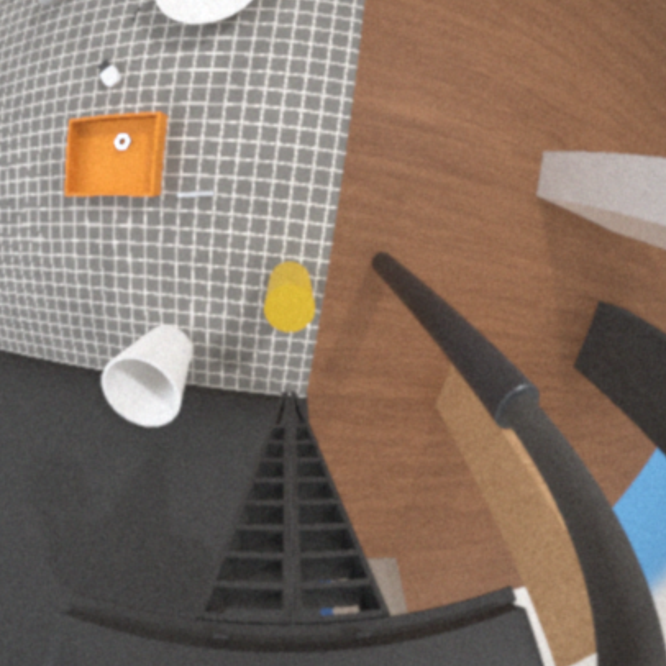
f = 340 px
Input: What left-right shift would put the TCP in line with the cup? Tell me briefly.
Output: About 17.7 centimeters to the left, I think.
Input: How far forward of the tool tip is the cup, along the tool axis? Tell me briefly.
Output: 19.0 centimeters along the approach axis.
Input: On which side, left or right, of the fingers is the tray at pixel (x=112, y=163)? Tell me briefly.
Output: Should be left.
Input: Where's the driver bit relative to you, gripper frame, all three ways? Reply in plain English.
Output: 9.8 centimeters to the left, 7.3 centimeters up and 24.3 centimeters forward in the gripper frame.
Input: As viewed from the wrist camera, by how much is the tray above or below the gripper's line? Tell me briefly.
Output: 12.0 centimeters up in the wrist view.
Input: Which lies nearer to the arm's fingertips, pixel (x=84, y=425) or the cylinder? Tell me briefly.
Output: The cylinder is nearer.
Input: I need to point straight at pixel (x=273, y=68). How much left/right, how much up/down? Tell me briefly.
Output: About 1.5 centimeters to the left and 21.3 centimeters up.
